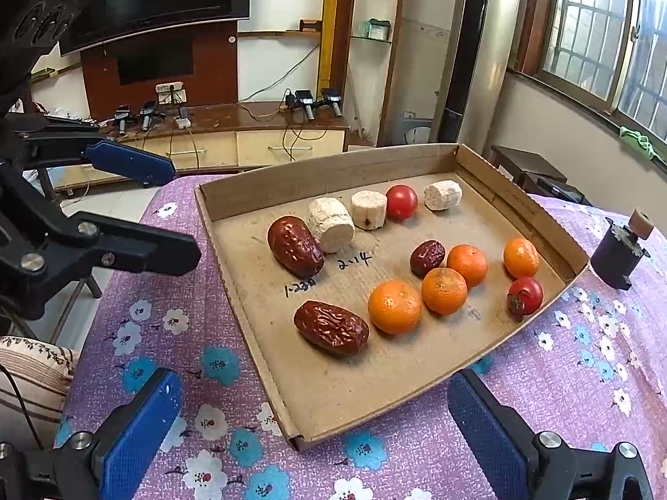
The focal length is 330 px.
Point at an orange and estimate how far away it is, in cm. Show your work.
Position in the image: (394, 305)
Endpoints: (367, 307), (421, 307)
Size in pixels = 421 - 367 = 54 px
Actual size: about 3.3 cm
Depth = focal length * actual size / size in pixels = 330 * 3.3 / 54 = 20.2 cm
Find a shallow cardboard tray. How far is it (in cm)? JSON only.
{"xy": [320, 397], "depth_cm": 17.3}
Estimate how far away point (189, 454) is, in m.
0.14
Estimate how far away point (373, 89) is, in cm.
177.3
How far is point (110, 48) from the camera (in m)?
1.34
